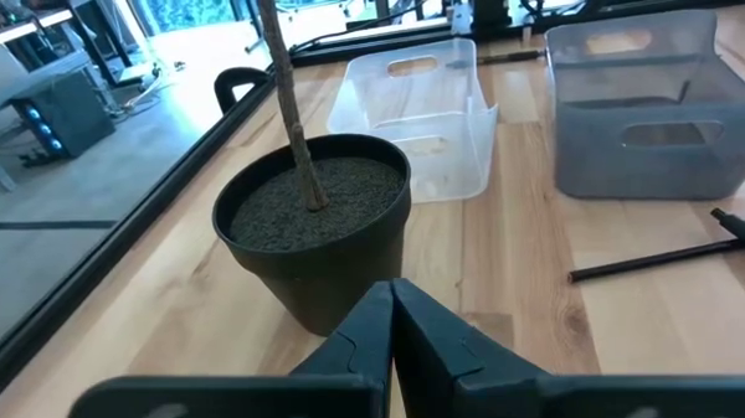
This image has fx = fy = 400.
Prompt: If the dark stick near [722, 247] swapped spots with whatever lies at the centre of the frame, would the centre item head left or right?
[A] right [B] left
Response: A

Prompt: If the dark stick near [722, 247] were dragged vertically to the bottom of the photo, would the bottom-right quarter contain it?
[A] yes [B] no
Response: A

